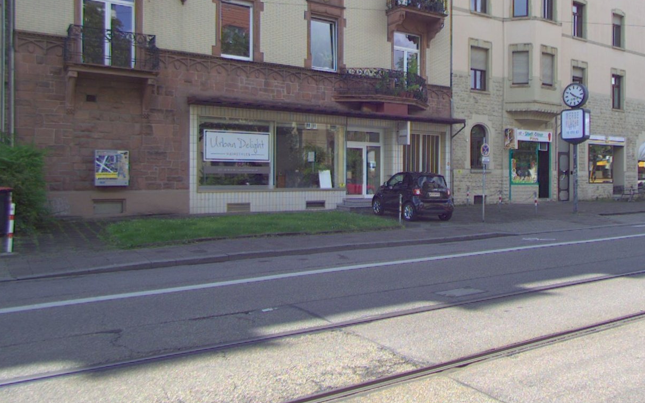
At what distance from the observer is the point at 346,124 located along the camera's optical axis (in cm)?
2086

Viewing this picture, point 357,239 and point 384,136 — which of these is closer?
point 357,239

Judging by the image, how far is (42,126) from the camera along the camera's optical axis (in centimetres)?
1513

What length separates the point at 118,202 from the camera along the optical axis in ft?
53.8

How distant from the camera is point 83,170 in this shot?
15.7 meters

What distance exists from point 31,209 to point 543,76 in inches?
862

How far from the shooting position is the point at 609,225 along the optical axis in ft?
53.2

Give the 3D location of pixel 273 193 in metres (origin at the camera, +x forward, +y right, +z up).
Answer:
(18.72, -1.69, 0.29)

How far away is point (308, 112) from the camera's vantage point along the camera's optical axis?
19.3 m

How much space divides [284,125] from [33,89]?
931 centimetres

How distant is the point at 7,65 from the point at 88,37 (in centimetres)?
660

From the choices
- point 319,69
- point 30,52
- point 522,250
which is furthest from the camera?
point 319,69

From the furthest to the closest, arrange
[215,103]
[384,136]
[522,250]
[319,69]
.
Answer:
[384,136], [319,69], [215,103], [522,250]

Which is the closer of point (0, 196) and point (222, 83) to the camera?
point (0, 196)

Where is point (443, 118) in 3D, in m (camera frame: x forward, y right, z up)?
(21.87, 5.18, 3.42)

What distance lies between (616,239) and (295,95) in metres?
11.5

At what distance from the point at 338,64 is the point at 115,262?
1285 cm

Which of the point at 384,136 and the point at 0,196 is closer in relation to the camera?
the point at 0,196

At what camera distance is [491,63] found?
24.0 metres

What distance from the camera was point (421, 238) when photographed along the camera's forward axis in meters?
13.2

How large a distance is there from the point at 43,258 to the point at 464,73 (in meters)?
19.0

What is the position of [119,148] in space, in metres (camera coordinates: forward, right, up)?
(15.87, -5.99, 1.51)

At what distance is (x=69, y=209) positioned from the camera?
51.0 ft
